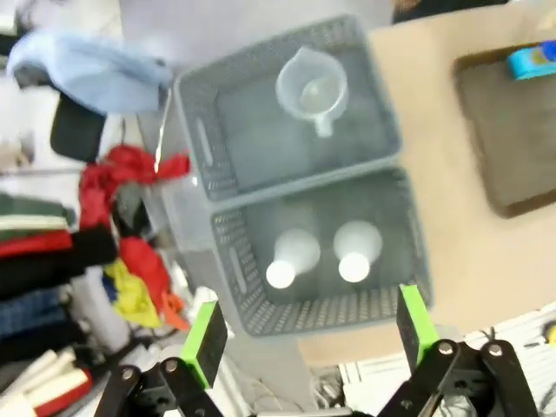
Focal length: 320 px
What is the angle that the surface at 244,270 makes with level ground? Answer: 87°
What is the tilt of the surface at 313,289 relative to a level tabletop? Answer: 1°
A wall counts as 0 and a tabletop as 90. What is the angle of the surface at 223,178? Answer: 3°
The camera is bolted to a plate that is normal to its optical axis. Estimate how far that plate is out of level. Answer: 18°
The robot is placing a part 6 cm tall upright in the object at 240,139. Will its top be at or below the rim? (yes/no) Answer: yes
